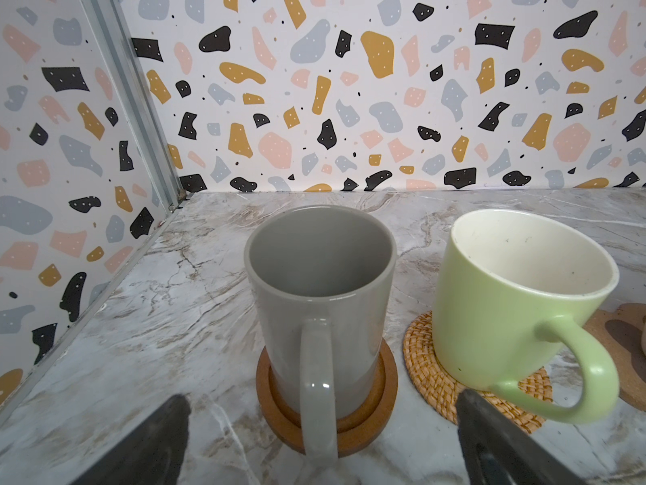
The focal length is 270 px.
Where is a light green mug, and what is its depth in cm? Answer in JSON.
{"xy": [553, 285], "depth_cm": 18.3}
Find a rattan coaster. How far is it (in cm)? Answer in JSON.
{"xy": [440, 389], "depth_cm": 20.6}
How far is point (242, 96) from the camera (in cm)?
42.7
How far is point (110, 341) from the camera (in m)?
0.25
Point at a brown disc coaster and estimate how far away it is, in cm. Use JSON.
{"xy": [359, 428], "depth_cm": 18.3}
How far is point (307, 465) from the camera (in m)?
0.18
